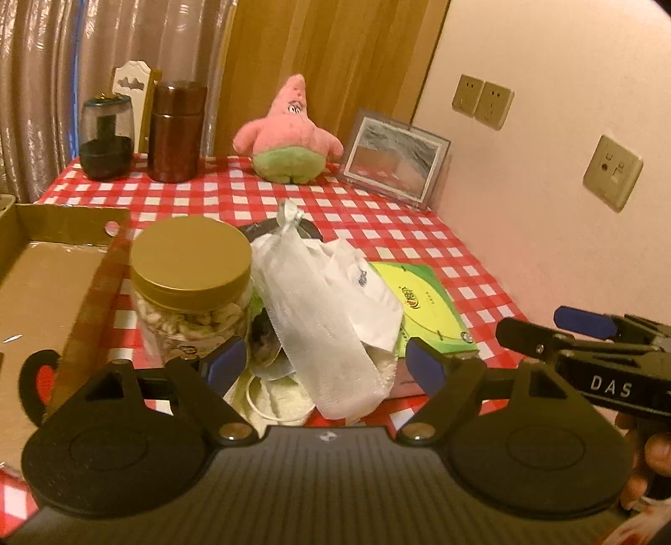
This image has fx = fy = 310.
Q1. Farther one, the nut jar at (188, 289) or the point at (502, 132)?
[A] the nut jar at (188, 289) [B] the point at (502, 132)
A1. B

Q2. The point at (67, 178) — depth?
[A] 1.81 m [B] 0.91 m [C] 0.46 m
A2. C

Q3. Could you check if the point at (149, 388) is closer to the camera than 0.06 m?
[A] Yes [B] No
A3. B

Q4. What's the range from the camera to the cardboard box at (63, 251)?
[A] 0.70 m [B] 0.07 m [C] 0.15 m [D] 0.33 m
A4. D

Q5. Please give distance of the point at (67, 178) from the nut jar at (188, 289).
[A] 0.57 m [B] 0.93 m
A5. A

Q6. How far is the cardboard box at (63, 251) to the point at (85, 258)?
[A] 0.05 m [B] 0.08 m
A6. A

